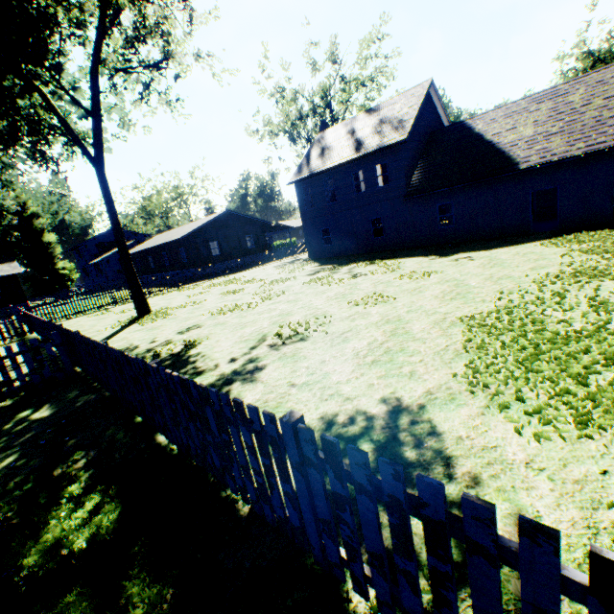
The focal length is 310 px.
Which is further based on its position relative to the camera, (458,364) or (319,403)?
(458,364)

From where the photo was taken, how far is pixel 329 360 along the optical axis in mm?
5977

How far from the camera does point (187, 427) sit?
11.5ft

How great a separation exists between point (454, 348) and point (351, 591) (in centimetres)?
417

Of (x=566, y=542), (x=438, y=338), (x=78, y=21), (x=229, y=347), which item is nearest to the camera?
(x=566, y=542)

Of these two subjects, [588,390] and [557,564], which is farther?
[588,390]

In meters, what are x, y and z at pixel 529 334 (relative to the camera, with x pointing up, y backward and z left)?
(-0.47, -5.33, -3.86)

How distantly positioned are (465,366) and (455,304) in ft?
11.5

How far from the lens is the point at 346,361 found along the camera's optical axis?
5781 millimetres

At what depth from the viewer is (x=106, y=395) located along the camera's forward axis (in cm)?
647

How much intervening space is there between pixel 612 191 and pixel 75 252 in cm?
7504

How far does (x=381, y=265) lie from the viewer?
1648 cm

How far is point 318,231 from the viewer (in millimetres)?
27062

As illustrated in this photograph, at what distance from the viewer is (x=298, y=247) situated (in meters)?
36.8

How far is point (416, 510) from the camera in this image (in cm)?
150

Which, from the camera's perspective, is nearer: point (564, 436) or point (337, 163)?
point (564, 436)

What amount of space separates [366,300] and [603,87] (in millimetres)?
18638

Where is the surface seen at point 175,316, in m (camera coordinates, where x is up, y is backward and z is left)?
(-0.42, -13.98, 6.01)

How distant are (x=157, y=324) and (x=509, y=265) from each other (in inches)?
536

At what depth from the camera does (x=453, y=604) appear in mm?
1484

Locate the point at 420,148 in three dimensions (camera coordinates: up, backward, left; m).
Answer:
(11.50, -22.23, -8.23)

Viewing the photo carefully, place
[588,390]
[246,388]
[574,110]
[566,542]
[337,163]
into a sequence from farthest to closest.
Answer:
[337,163], [574,110], [246,388], [588,390], [566,542]

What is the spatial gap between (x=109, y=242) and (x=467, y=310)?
211 ft
